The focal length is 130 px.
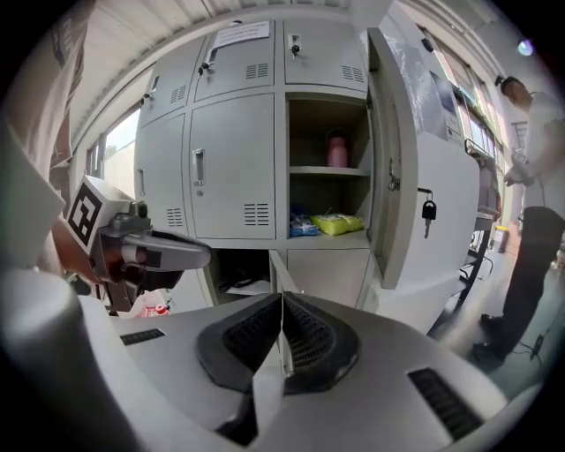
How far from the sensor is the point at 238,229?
1.228 ft

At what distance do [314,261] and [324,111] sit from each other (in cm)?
49.9

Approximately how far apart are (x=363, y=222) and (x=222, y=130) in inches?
21.98

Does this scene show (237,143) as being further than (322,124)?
No

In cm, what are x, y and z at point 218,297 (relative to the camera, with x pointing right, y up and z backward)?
(-26.6, -30.1, -47.9)

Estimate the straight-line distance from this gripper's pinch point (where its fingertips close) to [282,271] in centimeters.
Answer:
17.7

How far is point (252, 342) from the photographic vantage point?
6.5cm

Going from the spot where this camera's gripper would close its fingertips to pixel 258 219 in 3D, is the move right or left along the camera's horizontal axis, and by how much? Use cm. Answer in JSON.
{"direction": "left", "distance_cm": 6.2}

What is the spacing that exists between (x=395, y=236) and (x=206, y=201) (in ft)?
1.434

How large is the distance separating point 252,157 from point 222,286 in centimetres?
48.6

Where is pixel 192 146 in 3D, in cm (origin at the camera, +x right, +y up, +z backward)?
(-27.4, 23.4, -32.4)

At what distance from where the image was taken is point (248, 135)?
1.028 ft

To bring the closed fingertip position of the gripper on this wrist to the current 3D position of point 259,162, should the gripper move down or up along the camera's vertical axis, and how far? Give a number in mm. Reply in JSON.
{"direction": "up", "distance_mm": 215}

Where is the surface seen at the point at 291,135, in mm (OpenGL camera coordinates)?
(43, 454, -607)

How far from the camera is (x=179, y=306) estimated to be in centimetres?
47.4

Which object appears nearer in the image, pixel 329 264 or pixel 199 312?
pixel 199 312

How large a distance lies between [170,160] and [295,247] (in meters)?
0.487

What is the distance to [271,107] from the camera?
291mm

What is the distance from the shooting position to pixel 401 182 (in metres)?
0.126

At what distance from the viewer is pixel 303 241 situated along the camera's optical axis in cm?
37.3

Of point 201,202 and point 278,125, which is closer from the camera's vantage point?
point 278,125

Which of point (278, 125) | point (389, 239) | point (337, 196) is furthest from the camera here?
point (337, 196)

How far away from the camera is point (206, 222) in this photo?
375mm

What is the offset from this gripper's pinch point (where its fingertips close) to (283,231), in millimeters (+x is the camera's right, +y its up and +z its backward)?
(9, 34, -262)

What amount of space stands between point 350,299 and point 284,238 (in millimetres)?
325

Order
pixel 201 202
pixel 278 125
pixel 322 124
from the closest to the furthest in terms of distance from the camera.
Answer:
1. pixel 278 125
2. pixel 201 202
3. pixel 322 124

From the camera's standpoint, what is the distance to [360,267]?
14.99 inches
